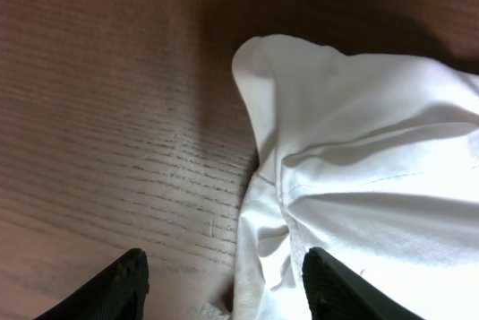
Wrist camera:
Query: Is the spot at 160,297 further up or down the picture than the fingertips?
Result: The spot at 160,297 is further down in the picture.
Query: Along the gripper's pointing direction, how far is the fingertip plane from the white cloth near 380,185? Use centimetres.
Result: About 4.3 cm along the axis.
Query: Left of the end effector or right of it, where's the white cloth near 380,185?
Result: Right, as far as I can tell.
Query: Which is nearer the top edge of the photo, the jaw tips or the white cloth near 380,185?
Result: The white cloth near 380,185 is closer to the top edge than the jaw tips.
